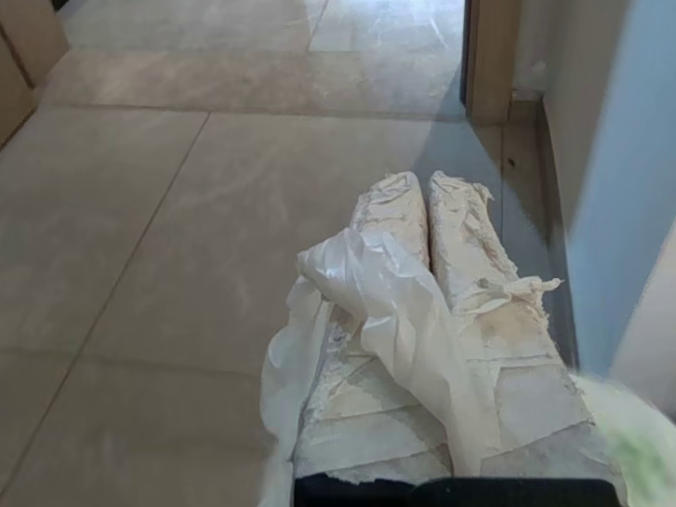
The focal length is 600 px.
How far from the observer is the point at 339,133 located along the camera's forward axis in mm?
1215

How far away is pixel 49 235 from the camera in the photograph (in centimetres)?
108.9

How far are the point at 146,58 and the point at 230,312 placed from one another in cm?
85.3

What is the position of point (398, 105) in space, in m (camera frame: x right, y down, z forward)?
(0.128, -0.315, 1.261)

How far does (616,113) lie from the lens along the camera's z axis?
643 millimetres

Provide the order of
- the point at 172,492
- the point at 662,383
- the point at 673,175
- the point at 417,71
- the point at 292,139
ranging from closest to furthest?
the point at 673,175, the point at 662,383, the point at 172,492, the point at 292,139, the point at 417,71

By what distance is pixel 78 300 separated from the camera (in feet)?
3.234

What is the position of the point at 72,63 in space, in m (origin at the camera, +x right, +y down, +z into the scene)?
(-0.657, -0.471, 1.497)

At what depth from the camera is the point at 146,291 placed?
38.73 inches

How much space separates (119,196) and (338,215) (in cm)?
42.3

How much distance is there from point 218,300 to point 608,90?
0.633 meters

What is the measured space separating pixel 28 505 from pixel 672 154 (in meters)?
0.822

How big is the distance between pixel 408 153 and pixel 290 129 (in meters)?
0.255

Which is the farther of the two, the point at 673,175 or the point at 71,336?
the point at 71,336

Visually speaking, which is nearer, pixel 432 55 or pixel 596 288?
pixel 596 288

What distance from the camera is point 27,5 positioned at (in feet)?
4.506

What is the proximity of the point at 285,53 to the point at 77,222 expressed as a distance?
2.117 feet

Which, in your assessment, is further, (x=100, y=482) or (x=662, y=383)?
(x=100, y=482)

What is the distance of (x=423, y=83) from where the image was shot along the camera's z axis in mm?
1307

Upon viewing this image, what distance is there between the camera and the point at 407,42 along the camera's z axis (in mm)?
1430

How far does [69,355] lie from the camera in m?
0.915

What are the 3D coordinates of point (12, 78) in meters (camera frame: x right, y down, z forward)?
(-0.695, -0.374, 1.295)

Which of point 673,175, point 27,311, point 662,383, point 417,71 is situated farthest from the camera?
point 417,71
